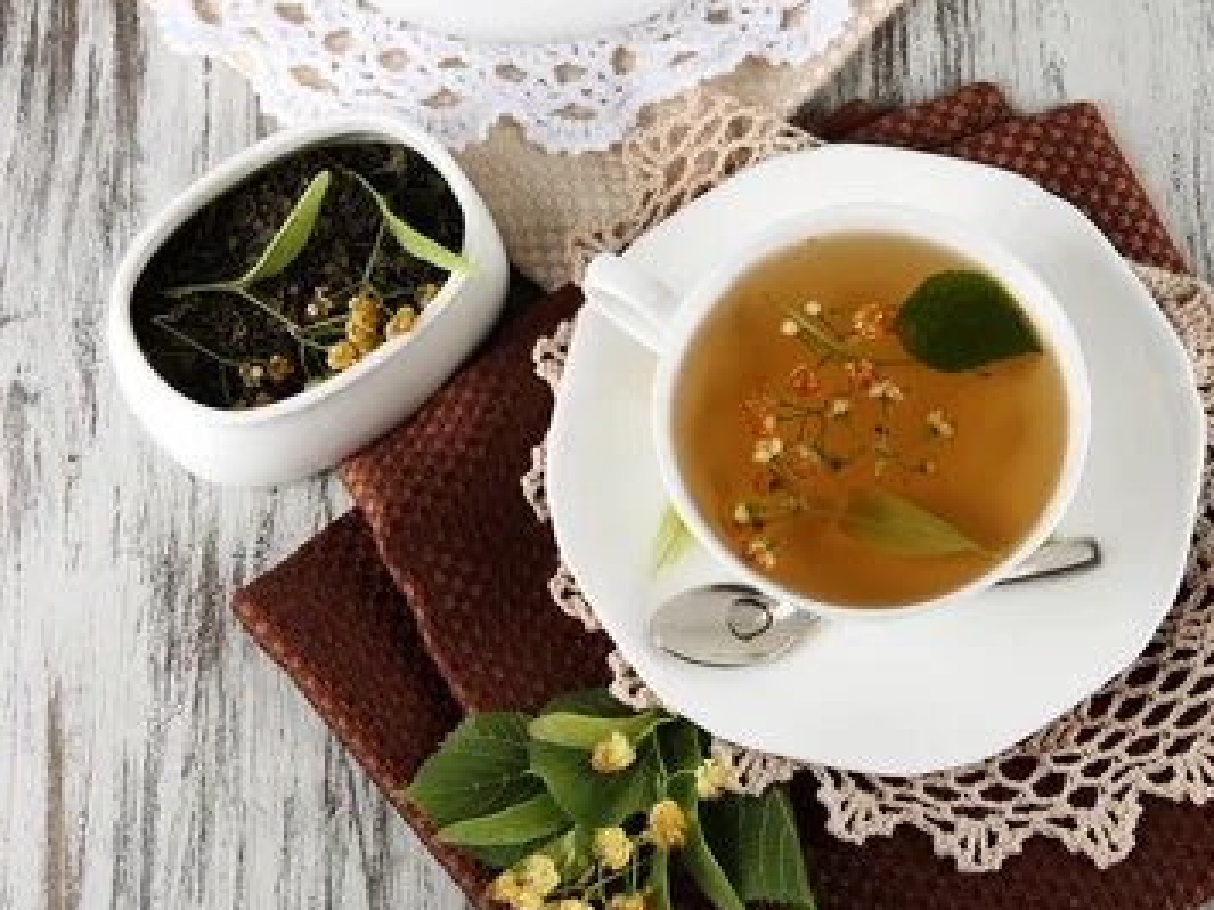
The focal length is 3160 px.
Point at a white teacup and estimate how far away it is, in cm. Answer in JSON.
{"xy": [702, 295], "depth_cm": 73.7}
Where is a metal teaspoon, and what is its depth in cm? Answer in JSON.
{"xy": [784, 624], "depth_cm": 75.5}
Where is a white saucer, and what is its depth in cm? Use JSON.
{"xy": [966, 641], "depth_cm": 75.9}
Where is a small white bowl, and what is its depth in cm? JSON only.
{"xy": [347, 395], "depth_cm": 78.2}
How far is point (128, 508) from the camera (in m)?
0.836
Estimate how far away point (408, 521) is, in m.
0.796
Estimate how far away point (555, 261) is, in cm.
82.9
